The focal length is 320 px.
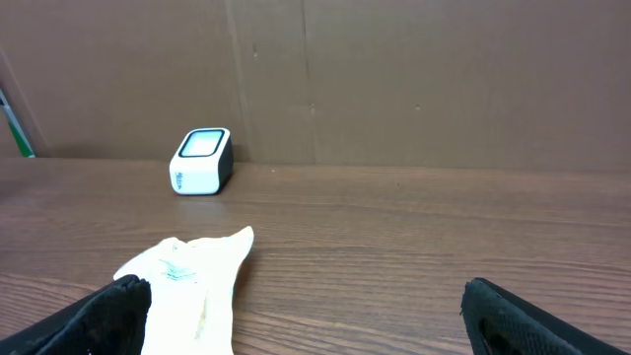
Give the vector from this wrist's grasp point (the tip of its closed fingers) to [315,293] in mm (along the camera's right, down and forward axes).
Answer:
(3, 90, 245)

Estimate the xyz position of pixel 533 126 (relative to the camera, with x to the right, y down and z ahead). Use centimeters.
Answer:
(36.7, -8.2, 52.6)

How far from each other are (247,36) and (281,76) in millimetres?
92

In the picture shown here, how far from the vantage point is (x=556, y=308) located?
29.9 centimetres

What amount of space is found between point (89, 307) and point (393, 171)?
56.4cm

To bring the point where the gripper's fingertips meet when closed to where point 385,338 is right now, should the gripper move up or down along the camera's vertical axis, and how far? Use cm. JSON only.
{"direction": "down", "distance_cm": 11.1}

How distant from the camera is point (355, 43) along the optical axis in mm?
544

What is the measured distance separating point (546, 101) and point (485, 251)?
0.981 ft

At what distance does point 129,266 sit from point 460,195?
0.46 metres

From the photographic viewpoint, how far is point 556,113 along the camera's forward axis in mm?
510

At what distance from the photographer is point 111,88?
0.72 m

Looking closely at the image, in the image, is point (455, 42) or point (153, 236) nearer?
point (153, 236)

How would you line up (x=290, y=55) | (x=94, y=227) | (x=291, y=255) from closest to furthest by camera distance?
(x=291, y=255)
(x=94, y=227)
(x=290, y=55)

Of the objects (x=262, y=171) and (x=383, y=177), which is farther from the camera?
(x=262, y=171)

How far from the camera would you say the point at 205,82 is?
0.65 m

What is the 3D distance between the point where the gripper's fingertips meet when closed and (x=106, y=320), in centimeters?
5.3

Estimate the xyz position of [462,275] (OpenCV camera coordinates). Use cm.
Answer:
(16.3, 10.8, 34.6)

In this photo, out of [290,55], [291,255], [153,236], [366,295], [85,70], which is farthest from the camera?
[85,70]

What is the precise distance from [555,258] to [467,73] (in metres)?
0.31

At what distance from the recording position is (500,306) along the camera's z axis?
3.04 inches

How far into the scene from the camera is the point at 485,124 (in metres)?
0.54

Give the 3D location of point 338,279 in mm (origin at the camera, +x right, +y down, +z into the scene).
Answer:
(29, 115, 356)

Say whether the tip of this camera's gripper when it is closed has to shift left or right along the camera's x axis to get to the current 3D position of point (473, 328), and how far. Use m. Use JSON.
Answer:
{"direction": "right", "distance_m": 0.045}

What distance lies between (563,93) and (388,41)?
0.28m

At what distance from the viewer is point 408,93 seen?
0.56 metres

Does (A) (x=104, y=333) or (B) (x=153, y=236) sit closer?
(A) (x=104, y=333)

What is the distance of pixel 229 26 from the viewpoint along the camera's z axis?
0.59 metres
